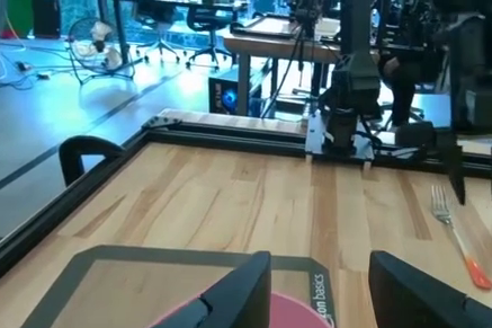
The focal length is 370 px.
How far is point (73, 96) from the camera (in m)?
3.439
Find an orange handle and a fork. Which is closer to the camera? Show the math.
Orange handle: pixel (481, 281), depth ≈ 43.8 cm
Fork: pixel (440, 207), depth ≈ 57.8 cm
Depths: 43.8 < 57.8
Answer: orange handle
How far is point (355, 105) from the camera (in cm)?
62.8
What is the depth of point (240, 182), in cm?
60.1
